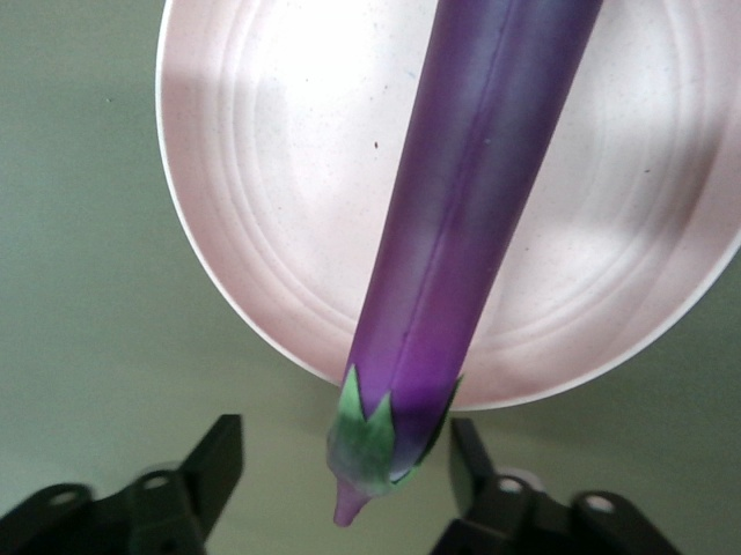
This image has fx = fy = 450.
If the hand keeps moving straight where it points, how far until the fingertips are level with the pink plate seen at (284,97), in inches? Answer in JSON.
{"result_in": 0.7}
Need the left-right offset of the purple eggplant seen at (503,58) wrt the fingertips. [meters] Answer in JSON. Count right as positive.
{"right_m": 0.040}
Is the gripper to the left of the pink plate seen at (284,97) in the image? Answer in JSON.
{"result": false}
